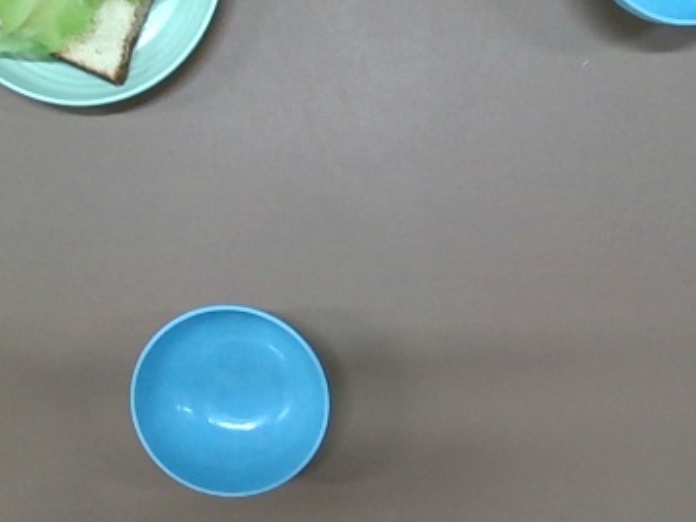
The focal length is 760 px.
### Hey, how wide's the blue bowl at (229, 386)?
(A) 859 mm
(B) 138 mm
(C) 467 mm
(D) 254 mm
(B) 138 mm

